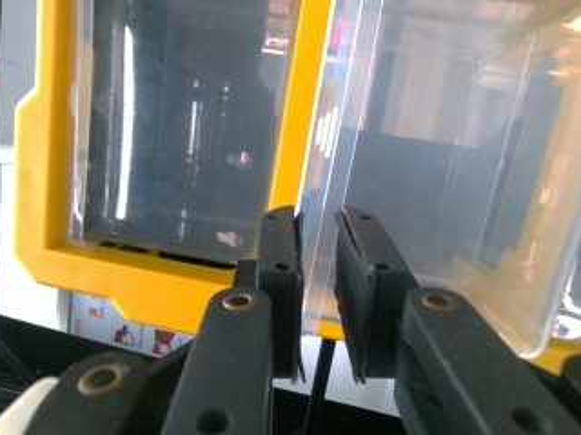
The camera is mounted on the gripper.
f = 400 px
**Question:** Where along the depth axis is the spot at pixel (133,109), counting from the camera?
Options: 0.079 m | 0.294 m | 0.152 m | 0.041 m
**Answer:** 0.152 m

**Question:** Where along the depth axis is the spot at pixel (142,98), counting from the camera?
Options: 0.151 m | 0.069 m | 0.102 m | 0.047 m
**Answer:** 0.151 m

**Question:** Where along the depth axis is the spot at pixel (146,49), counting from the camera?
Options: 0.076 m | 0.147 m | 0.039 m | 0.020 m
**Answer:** 0.147 m

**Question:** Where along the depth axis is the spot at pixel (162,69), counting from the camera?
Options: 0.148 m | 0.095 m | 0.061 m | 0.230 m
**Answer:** 0.148 m

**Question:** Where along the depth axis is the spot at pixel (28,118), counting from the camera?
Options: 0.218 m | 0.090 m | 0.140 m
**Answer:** 0.140 m

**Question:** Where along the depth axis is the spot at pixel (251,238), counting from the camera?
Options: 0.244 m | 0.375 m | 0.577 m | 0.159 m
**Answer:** 0.159 m

